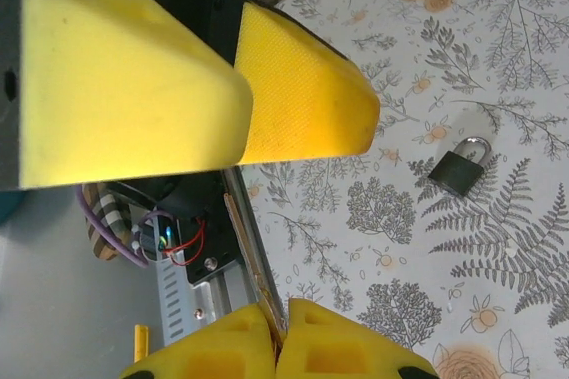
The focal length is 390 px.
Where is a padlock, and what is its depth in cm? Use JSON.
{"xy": [457, 174], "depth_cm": 30.3}
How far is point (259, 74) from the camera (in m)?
0.13
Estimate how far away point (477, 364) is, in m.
0.26
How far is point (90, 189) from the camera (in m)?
0.53
